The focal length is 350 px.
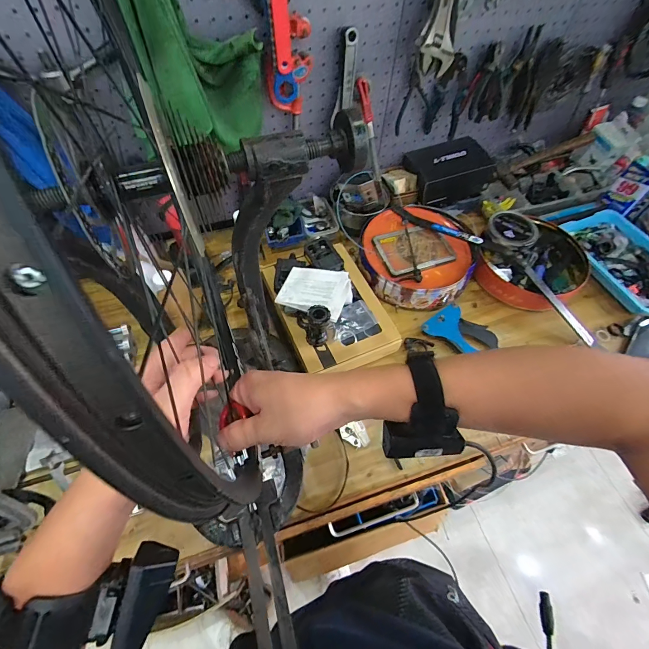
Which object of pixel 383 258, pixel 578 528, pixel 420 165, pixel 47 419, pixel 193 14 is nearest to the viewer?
pixel 47 419

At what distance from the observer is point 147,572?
0.761ft

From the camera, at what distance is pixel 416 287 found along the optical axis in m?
0.817

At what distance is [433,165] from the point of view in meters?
0.932

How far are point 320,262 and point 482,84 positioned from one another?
574 mm

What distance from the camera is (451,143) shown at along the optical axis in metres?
0.917

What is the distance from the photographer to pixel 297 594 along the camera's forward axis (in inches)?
46.92

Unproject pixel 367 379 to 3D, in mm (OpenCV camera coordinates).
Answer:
(34, 44, 274)

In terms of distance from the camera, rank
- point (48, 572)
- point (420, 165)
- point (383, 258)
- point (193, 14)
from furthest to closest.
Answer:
point (420, 165)
point (383, 258)
point (193, 14)
point (48, 572)

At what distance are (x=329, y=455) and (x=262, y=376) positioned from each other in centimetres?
45.2

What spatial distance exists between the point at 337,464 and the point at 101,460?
61.3cm

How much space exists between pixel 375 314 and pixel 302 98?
0.511 m

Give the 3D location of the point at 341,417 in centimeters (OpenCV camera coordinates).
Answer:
(1.4, 7.4, 27.5)

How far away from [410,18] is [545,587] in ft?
6.108

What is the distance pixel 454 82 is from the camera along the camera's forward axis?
816 millimetres

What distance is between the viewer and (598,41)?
845 mm

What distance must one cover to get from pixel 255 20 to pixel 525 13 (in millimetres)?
593

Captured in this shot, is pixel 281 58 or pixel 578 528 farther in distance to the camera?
pixel 578 528

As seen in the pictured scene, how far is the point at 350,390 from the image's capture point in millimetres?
273

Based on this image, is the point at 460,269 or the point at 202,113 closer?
the point at 202,113

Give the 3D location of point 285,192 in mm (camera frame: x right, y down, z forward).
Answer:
(-43, -145, 380)

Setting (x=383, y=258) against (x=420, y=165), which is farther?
(x=420, y=165)

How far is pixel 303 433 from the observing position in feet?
0.900
